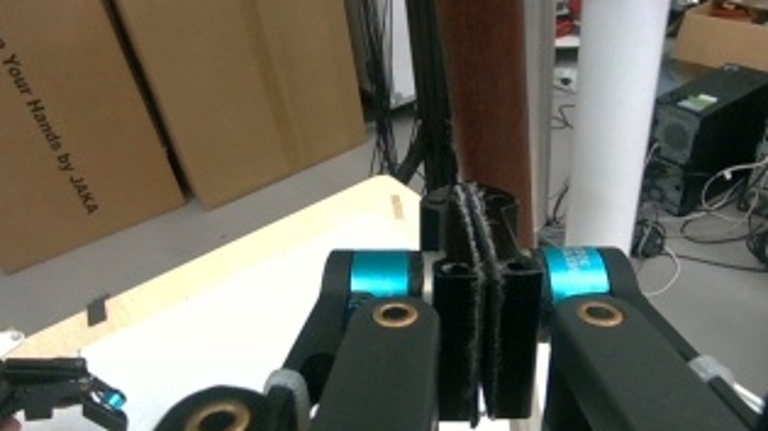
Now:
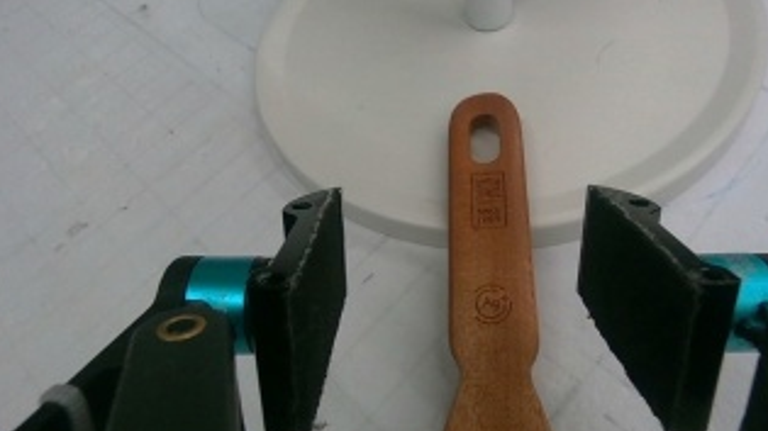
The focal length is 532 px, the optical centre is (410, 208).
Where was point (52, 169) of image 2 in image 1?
out of view
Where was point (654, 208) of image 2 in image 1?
on the gripper
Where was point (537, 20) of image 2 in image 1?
out of view
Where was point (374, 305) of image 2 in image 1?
out of view
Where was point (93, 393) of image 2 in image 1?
on the gripper
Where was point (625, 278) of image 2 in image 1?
on the gripper
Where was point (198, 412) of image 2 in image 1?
on the gripper
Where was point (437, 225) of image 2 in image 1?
out of view
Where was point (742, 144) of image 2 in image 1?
out of view
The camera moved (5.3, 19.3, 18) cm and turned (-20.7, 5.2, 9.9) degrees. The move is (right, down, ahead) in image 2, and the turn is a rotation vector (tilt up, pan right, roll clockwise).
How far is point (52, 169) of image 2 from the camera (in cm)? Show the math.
Same point in image 1: out of view, so can't triangulate
Estimated depth: about 23.7 cm
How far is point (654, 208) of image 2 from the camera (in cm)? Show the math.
Same point in image 1: it moves with the camera, so can't triangulate
Estimated depth: about 9.2 cm
